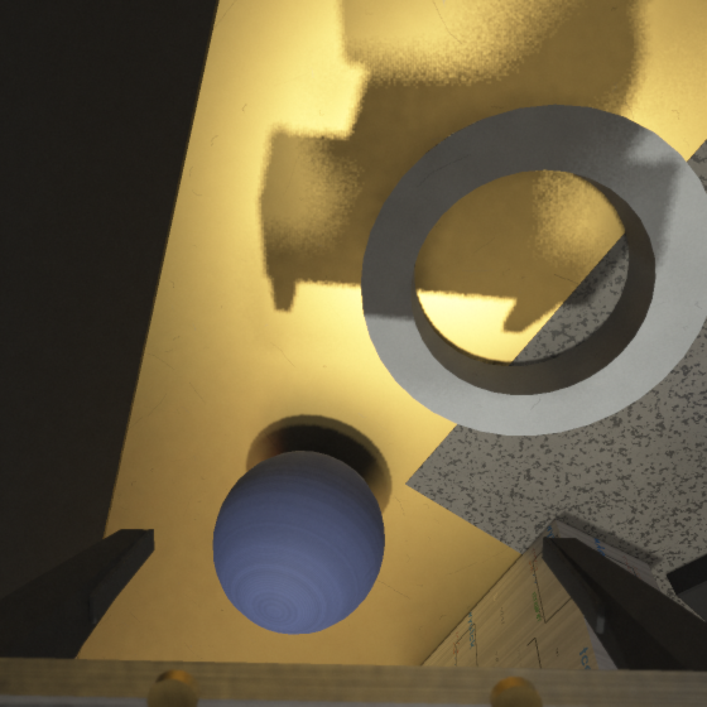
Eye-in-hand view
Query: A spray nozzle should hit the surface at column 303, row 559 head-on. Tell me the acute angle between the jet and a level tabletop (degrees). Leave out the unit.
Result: 54
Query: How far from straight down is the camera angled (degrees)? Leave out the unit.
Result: 26
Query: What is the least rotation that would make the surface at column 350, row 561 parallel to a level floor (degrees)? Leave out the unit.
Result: 52
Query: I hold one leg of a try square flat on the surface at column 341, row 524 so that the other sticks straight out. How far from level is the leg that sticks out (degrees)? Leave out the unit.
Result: 26
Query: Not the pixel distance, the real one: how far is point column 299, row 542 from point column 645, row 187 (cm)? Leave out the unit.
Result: 16
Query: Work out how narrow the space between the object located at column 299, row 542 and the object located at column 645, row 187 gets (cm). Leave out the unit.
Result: 4
